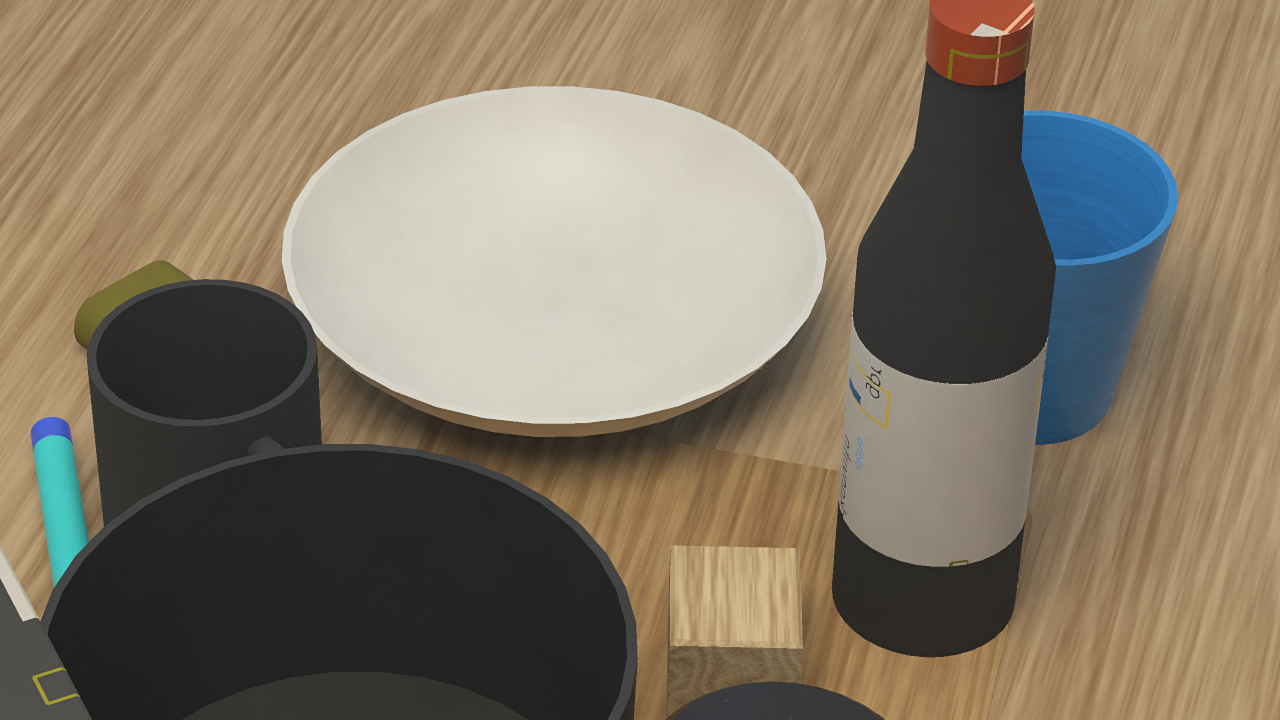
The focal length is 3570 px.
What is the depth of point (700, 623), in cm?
110.1
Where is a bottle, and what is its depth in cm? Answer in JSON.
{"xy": [947, 355], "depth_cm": 106.2}
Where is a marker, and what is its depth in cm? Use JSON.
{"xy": [59, 493], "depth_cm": 117.5}
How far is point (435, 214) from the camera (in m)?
1.29
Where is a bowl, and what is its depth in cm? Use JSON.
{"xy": [554, 259], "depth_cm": 128.9}
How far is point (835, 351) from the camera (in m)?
1.26
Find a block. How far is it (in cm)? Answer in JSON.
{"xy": [732, 619], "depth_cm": 110.3}
